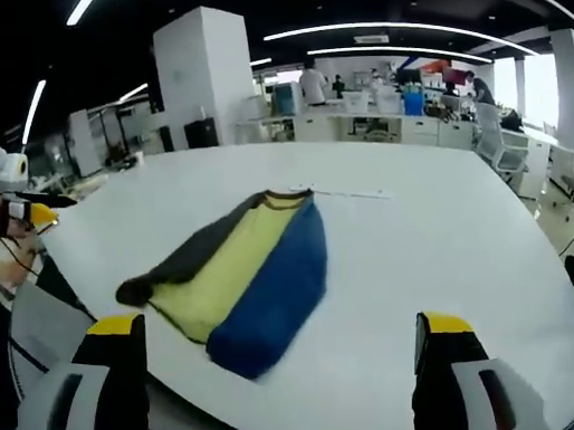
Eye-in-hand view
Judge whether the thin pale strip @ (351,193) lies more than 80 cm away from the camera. No.
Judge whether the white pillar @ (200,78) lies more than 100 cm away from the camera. Yes.
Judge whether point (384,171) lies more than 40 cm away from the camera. Yes.
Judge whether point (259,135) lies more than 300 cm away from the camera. Yes.
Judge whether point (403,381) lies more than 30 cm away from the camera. No.
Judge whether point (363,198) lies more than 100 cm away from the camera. No.
